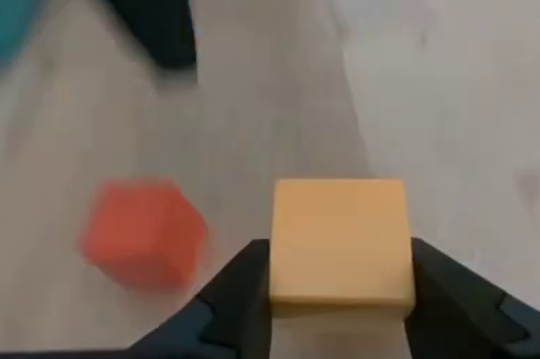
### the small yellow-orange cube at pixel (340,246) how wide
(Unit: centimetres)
3.0 cm

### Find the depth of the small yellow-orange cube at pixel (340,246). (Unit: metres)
0.096 m

